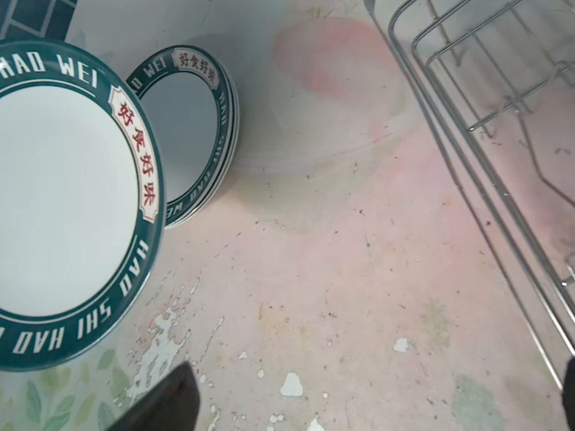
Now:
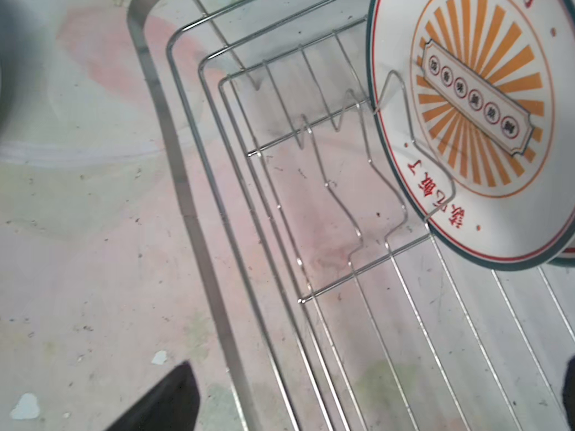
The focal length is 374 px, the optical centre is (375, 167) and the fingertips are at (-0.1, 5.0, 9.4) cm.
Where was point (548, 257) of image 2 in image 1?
out of view
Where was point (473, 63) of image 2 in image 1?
out of view
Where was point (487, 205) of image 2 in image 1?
out of view
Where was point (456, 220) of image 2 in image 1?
out of view
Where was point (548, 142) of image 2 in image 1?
out of view
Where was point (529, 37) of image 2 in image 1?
out of view
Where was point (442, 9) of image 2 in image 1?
out of view
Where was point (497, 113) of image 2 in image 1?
out of view
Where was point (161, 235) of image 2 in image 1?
[385, 224]
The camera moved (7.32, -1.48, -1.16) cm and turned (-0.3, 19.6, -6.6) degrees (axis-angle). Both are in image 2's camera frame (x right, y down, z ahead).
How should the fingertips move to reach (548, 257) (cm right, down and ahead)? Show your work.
In image 1: out of view, so can't triangulate
Depth by eye ≈ 17.6 cm
Right of the camera ≈ 8.1 cm
Down from the camera ≈ 3.9 cm
Offset = (right, down, depth) - fingertips = (8.1, 3.9, 17.6) - (-0.1, 5.0, 9.4) = (8.2, -1.1, 8.2) cm
Between the fingers? no
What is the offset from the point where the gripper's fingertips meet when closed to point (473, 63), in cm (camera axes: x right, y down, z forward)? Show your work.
In image 1: out of view, so can't triangulate
Depth by eye ≈ 19.9 cm
Right of the camera ≈ 5.2 cm
Down from the camera ≈ -5.2 cm
Offset = (right, down, depth) - fingertips = (5.2, -5.2, 19.9) - (-0.1, 5.0, 9.4) = (5.3, -10.2, 10.5) cm
Between the fingers? no
